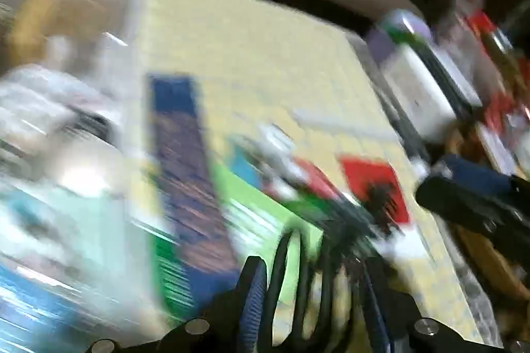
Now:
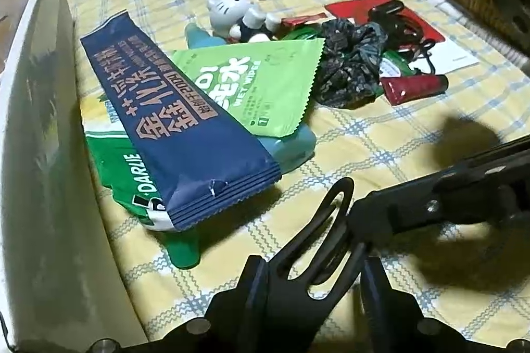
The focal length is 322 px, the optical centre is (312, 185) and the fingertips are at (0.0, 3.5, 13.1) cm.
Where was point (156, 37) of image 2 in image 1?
[207, 123]
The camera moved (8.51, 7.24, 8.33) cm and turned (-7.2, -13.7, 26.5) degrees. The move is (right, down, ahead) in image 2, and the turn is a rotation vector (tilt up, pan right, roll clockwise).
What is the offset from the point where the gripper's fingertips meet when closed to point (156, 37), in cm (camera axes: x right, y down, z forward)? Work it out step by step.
Same point in image 1: (207, 123)
Lens distortion: too large to triangulate
Depth by eye ≈ 25.8 cm
Right of the camera ≈ -14.8 cm
Down from the camera ≈ -14.1 cm
From the fingertips = (right, down, depth) - fingertips = (-14.8, -14.1, 25.8) - (0.0, 3.5, 13.1) = (-14.8, -17.6, 12.7) cm
Between the fingers? no
